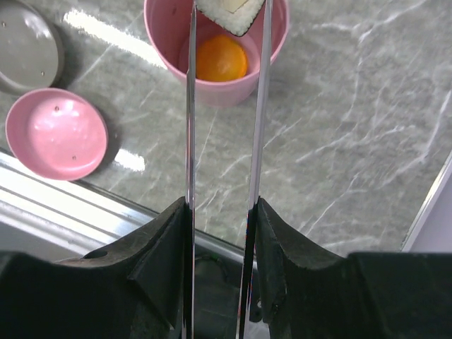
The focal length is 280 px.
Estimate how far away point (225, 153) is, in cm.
36.9
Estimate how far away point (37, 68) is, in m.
0.343
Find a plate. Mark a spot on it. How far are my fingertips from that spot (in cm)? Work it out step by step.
Where the fingertips would meet: pixel (221, 202), depth ≈ 14.9 cm
Plate: pixel (57, 135), depth ≈ 35.0 cm
Forward = object depth - fingertip depth = 35.0 - 14.9 = 20.1 cm
Right of the fingertips ≈ -21.5 cm
Down from the fingertips ≈ -5.9 cm
Distance = √(forward² + right² + down²) = √(20.1² + (-21.5)² + (-5.9)²) = 30.0 cm
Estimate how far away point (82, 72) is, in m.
0.351
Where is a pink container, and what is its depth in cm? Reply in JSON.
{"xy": [167, 17], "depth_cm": 24.9}
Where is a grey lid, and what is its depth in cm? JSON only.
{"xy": [32, 53], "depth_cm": 33.9}
